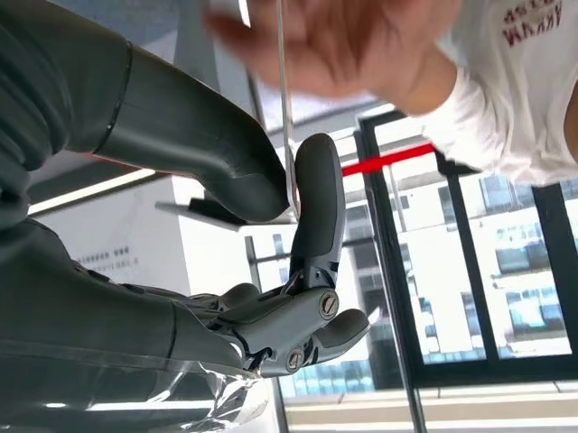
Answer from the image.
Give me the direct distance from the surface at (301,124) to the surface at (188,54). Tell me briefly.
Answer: Somewhere around 2.37 m.
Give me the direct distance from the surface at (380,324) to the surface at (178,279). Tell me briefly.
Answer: Somewhere around 1.94 m.
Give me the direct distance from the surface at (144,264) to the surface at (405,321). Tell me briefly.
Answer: Somewhere around 2.34 m.
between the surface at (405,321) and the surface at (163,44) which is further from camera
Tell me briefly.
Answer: Looks like the surface at (405,321).
